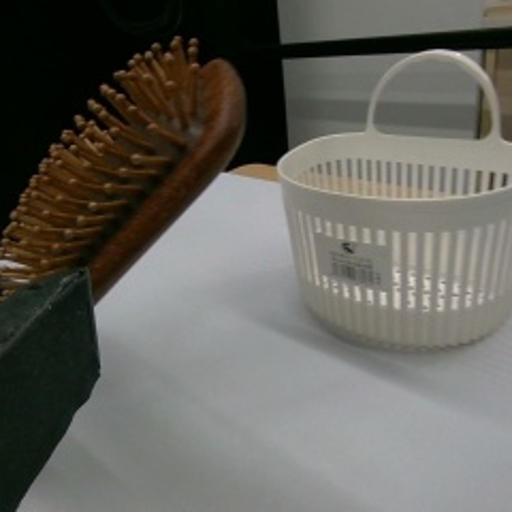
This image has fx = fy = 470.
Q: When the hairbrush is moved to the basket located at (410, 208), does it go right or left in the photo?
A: Right.
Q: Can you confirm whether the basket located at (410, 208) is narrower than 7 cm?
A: No.
